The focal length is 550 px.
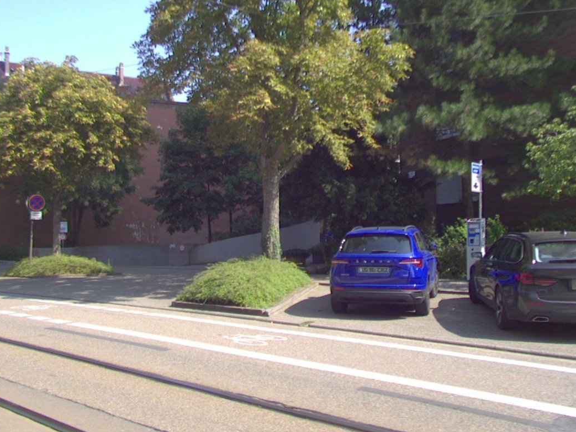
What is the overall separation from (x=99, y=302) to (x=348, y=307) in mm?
6123

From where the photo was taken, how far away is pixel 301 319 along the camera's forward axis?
9807 millimetres

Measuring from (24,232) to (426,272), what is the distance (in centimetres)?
3843

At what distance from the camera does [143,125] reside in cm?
2183

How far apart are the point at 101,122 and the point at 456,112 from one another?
12927 millimetres

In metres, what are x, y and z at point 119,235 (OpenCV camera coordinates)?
(-13.70, 1.55, 44.07)

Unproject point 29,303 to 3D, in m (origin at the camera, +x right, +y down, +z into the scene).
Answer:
(-6.26, 2.06, 12.96)

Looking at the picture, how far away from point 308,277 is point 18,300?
759 cm

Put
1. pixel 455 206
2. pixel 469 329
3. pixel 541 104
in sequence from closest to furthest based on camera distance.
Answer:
pixel 469 329
pixel 541 104
pixel 455 206

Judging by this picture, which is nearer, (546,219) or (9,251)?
(546,219)

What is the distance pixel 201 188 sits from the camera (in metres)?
33.4

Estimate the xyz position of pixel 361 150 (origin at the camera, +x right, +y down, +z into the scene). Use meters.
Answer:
(2.32, -2.02, 17.83)

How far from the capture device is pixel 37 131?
19805mm

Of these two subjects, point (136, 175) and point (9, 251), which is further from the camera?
point (136, 175)

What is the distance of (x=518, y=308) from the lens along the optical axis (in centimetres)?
792

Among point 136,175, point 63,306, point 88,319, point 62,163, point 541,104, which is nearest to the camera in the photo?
point 88,319

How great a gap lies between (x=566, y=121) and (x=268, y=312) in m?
11.4

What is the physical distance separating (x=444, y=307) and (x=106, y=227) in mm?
29781

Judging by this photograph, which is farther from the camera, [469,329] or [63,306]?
[63,306]

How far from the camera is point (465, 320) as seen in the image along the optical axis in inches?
370

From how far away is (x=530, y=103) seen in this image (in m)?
15.5

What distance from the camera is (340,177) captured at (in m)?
19.8

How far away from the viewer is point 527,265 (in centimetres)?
792
